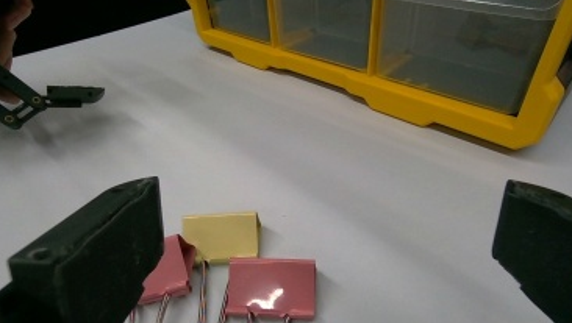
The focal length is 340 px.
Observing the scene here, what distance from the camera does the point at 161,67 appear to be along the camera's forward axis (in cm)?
41.2

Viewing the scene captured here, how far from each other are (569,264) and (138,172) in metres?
0.253

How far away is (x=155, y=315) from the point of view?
0.541 feet

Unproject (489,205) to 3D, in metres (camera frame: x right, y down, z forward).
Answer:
(0.122, 0.026, 0.200)

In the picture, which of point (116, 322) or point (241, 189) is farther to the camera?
point (241, 189)

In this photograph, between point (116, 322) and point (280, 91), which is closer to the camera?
point (116, 322)

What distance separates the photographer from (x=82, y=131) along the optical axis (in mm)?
309

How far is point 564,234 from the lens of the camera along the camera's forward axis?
0.068 metres

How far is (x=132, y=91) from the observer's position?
14.53 inches

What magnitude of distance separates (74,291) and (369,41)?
27.0 cm

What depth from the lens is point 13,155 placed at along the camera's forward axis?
289 millimetres

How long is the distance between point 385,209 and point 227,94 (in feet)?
0.680

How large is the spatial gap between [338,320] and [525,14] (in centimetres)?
19.5

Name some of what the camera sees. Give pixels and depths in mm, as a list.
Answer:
- yellow clip [222, 236]: 185 mm

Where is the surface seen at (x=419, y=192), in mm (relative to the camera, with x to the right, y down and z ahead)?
(85, 20, 214)

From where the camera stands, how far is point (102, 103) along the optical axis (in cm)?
35.1

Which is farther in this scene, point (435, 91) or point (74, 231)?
point (435, 91)

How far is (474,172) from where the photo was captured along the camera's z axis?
0.733ft
